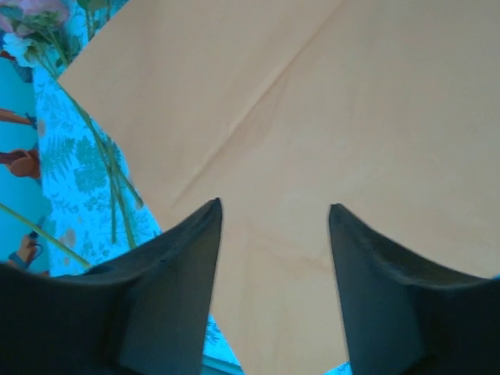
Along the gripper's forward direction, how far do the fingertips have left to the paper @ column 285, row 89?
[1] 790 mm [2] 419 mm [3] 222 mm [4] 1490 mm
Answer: [3]
